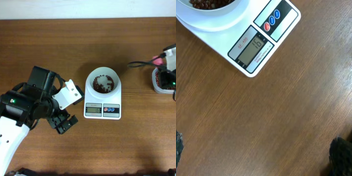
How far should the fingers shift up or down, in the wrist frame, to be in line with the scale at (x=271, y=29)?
You need 42 mm up.

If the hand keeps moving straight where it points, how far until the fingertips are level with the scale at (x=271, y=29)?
230 mm along the approach axis.

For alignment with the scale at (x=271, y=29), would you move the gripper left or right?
Right, as far as I can tell.

